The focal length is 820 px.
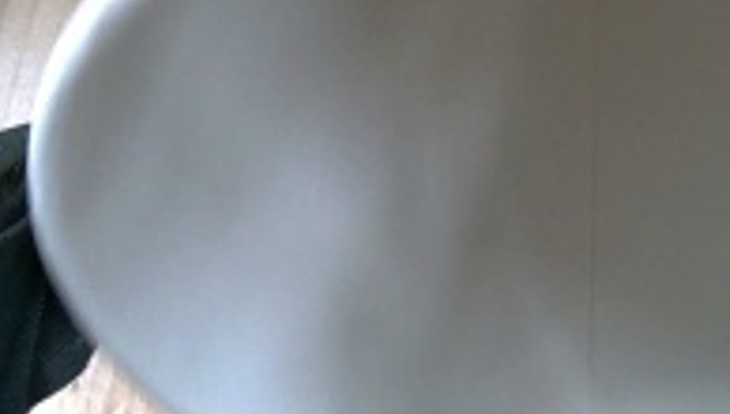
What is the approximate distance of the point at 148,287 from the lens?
7.0 cm

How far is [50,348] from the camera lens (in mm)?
72

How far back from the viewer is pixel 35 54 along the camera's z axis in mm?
188

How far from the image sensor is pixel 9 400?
0.07 m

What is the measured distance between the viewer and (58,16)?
0.19 metres

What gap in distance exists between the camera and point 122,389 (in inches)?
7.05
